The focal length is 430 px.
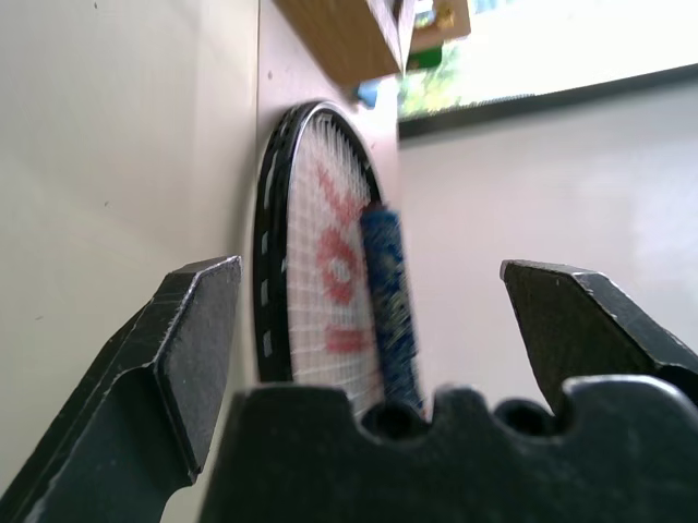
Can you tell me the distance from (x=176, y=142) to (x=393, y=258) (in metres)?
0.19

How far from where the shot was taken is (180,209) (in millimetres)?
190

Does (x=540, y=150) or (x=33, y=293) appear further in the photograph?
(x=540, y=150)

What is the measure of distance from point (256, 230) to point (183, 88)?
0.248ft

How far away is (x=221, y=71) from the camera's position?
23.4 cm

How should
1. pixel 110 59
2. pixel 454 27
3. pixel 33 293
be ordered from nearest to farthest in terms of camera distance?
pixel 33 293, pixel 110 59, pixel 454 27

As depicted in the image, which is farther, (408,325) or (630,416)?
(408,325)

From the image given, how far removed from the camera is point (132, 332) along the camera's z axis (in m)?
0.06

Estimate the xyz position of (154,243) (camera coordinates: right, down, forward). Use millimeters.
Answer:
(-76, -7, 173)

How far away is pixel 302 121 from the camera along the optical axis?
261mm

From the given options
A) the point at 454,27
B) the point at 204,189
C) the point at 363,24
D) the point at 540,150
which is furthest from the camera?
the point at 540,150

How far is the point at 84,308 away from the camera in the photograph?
139 millimetres

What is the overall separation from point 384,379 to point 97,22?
27.1 centimetres

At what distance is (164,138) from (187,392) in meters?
0.15

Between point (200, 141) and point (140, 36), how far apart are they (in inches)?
1.95

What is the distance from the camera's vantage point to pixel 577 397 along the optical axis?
0.161 feet

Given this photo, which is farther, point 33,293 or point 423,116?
point 423,116

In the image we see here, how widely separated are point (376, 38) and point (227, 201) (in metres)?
0.19

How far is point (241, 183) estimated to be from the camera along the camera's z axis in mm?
237

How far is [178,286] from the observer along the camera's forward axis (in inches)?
2.93

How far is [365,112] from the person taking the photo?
46.8cm

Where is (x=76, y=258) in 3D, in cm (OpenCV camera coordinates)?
(-8.7, -0.1, 13.9)

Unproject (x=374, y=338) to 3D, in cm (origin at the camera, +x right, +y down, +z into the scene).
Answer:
(2.4, 5.9, 33.1)
